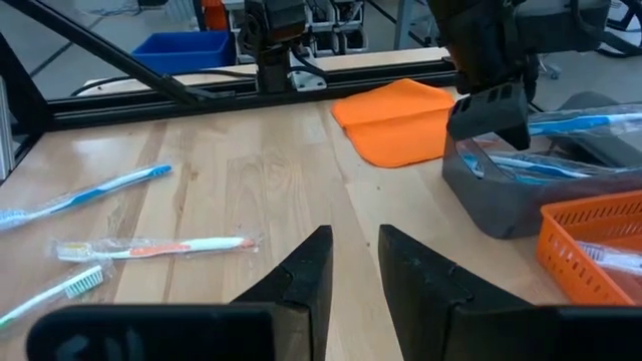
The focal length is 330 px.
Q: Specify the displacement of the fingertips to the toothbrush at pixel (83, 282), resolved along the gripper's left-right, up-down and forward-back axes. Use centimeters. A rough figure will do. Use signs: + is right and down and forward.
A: -22, 13, 14
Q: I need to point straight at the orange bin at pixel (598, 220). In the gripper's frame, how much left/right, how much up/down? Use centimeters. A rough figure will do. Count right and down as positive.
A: 24, 8
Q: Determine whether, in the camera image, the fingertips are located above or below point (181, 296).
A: above
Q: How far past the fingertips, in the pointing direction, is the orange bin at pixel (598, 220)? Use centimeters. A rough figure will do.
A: 17
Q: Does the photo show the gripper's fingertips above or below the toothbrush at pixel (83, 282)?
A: above
